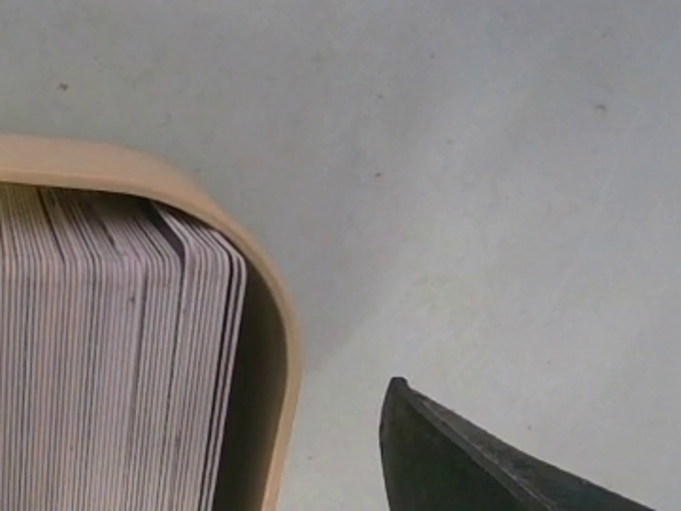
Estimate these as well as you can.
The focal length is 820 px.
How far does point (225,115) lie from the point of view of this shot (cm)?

Looks like 17.2 cm.

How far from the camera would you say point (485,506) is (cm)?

It's roughly 10.4 cm from the lens.

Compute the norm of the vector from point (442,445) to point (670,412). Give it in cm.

Just about 13.7 cm.

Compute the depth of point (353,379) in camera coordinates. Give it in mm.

The depth is 201 mm.

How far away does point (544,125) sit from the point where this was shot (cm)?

Roughly 19.6 cm.

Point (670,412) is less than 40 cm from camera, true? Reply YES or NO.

YES.

